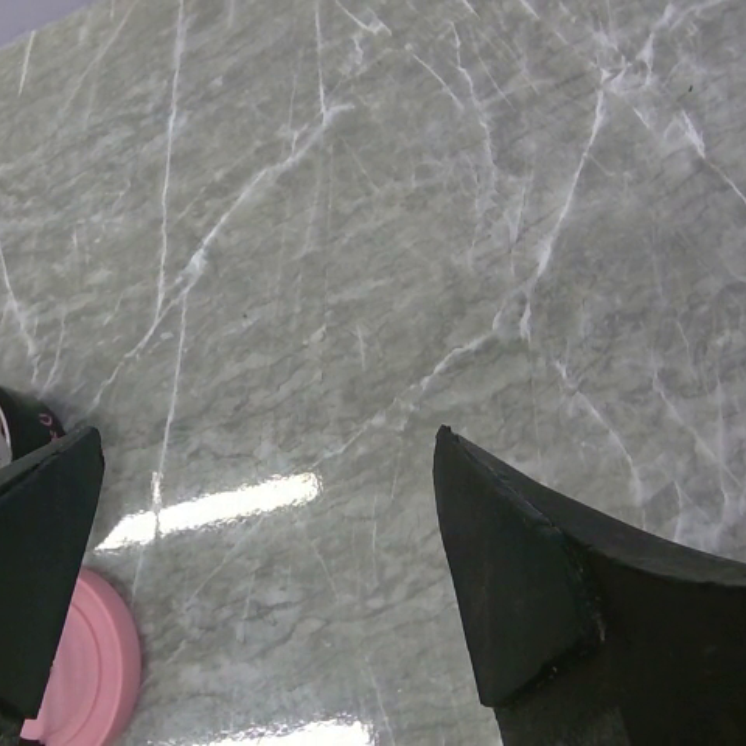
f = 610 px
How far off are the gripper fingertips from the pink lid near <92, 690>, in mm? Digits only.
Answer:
287
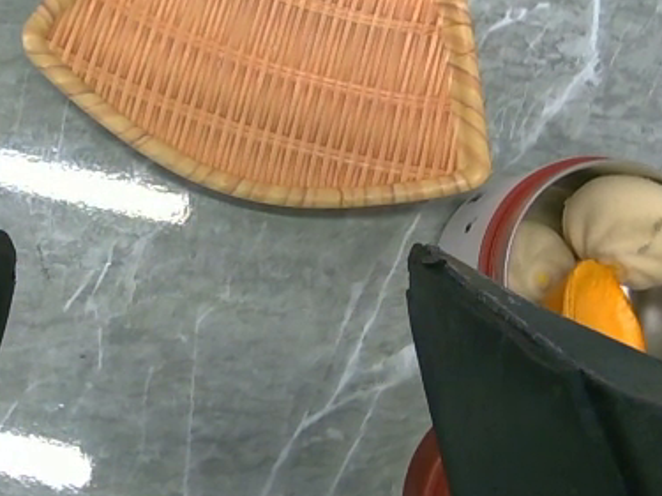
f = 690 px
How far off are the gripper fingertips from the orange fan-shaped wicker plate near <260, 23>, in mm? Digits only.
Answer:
236
